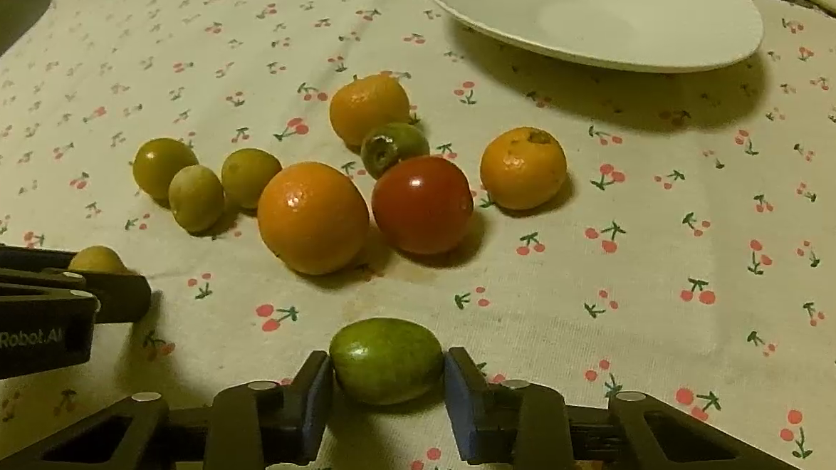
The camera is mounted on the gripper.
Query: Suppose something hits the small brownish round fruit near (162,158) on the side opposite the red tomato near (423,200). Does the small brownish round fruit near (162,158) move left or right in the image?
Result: right
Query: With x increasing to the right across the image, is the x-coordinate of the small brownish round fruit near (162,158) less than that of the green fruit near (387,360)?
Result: yes
